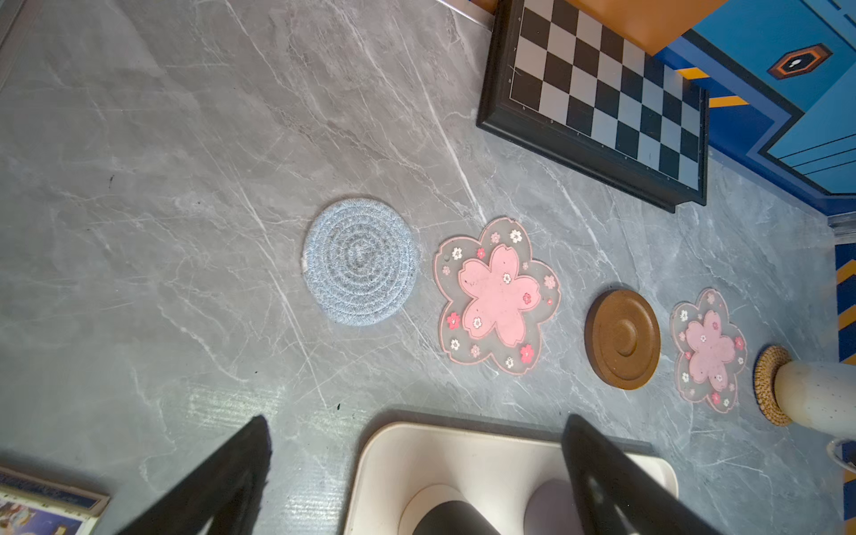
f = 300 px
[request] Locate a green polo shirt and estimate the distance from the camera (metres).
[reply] no green polo shirt in this image
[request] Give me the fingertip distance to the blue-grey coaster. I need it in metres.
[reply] 0.192
